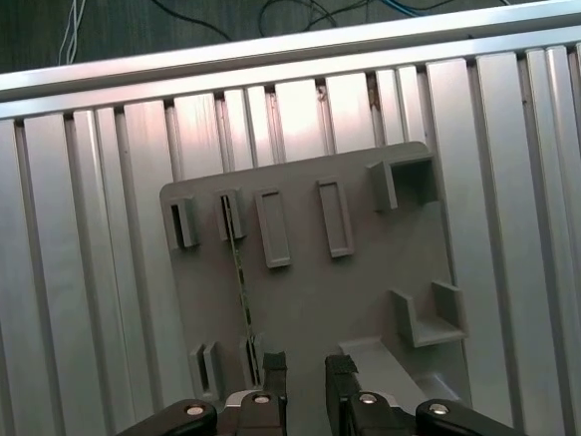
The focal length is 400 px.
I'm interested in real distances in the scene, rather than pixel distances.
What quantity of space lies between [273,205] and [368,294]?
0.10m

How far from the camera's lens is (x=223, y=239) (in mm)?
277

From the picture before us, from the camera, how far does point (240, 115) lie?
30.7 centimetres

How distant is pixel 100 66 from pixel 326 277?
0.790 ft

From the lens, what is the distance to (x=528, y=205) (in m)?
0.31

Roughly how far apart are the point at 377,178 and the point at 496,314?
0.14 metres

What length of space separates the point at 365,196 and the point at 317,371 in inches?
5.43

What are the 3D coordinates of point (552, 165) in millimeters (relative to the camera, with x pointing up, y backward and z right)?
(41, -311, 205)

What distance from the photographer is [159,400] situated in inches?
11.97

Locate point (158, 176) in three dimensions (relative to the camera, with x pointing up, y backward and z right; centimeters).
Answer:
(3.3, -30.6, -10.3)

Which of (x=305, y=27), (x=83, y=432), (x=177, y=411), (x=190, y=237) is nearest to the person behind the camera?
(x=177, y=411)

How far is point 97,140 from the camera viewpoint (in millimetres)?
306

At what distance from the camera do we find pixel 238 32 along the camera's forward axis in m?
1.14

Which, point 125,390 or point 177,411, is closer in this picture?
point 177,411

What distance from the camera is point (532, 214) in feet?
1.02

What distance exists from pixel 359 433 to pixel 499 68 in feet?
1.02

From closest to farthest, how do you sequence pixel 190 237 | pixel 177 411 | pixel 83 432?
1. pixel 177 411
2. pixel 190 237
3. pixel 83 432

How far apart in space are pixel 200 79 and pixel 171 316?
186 mm

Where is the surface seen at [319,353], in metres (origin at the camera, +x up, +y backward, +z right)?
(-0.103, -0.299, 0.022)

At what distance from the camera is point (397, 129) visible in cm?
30.9

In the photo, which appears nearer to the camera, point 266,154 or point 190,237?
point 190,237

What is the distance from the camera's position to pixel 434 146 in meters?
0.31

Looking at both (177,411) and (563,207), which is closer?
(177,411)
